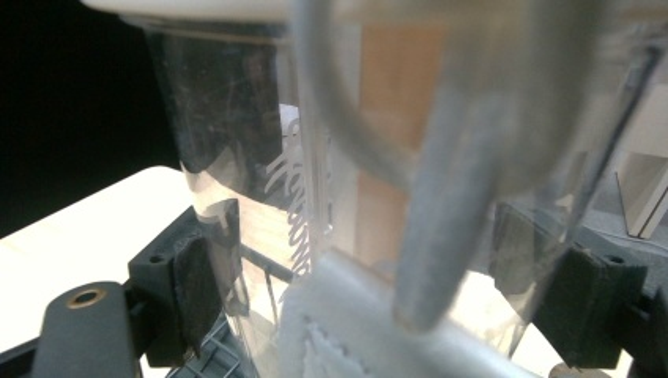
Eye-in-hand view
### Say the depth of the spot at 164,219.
16 in

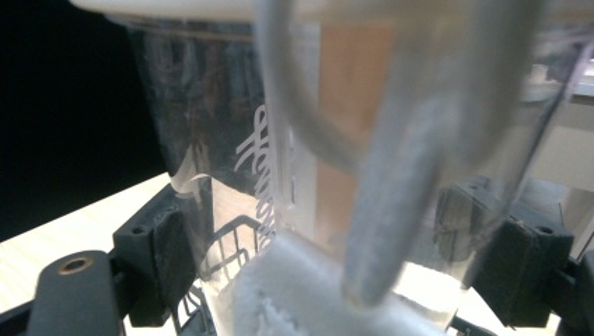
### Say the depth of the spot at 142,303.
3 in

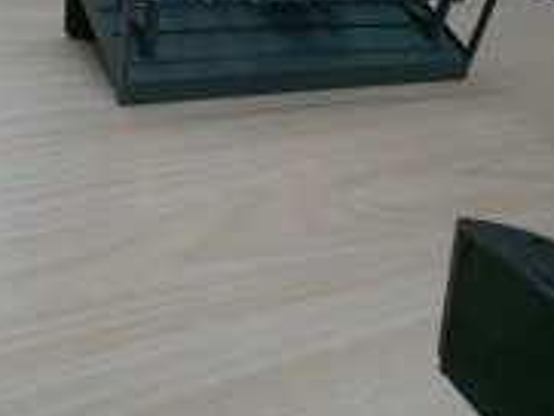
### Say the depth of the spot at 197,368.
8 in

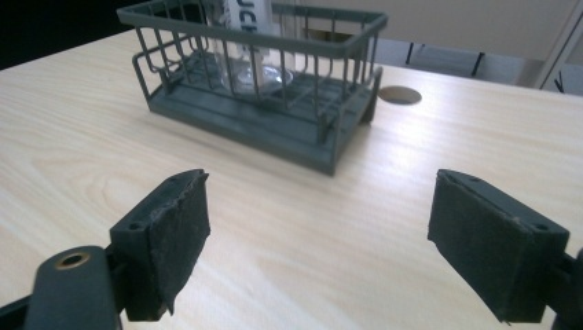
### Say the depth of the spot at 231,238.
8 in

